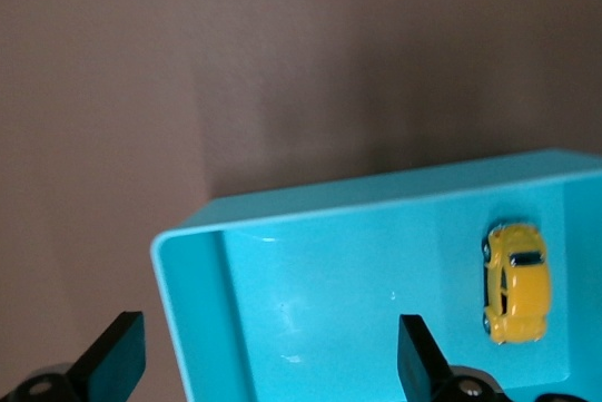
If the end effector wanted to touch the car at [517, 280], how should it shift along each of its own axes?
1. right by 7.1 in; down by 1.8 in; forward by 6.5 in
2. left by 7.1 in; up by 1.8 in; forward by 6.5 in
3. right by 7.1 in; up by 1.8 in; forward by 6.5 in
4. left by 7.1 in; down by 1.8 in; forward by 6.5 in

1

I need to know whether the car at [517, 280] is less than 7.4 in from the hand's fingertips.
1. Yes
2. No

2

